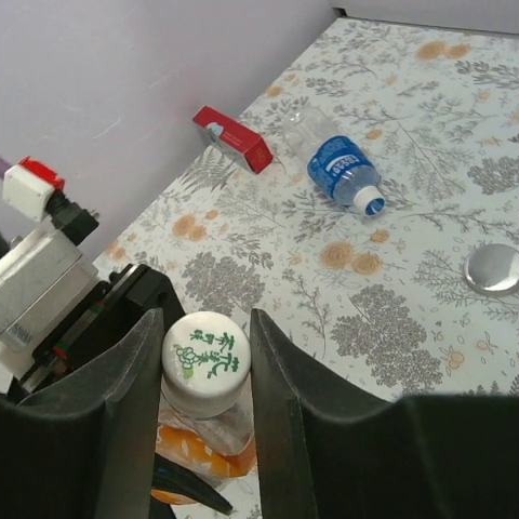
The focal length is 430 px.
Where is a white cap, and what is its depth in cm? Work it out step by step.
Location: (205, 351)
Edge pixels: (206, 311), (206, 417)
Size in the image = 417 - 311 = 106 px
True size: about 3.2 cm
Distance from the camera = focal length * true size / size in the image = 430 * 3.2 / 106 = 13.0 cm
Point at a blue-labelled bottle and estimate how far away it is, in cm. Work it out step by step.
Location: (340, 168)
Edge pixels: (315, 182), (354, 144)
Size in the image = sqrt((354 - 315)^2 + (182 - 144)^2) = 54 px
True size: about 6.5 cm
Distance from the camera = focal length * true size / size in the image = 430 * 6.5 / 54 = 51.8 cm
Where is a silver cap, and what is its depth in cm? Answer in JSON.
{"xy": [496, 270], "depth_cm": 40.2}
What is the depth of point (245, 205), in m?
0.653
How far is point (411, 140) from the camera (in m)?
0.548
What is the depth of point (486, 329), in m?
0.390
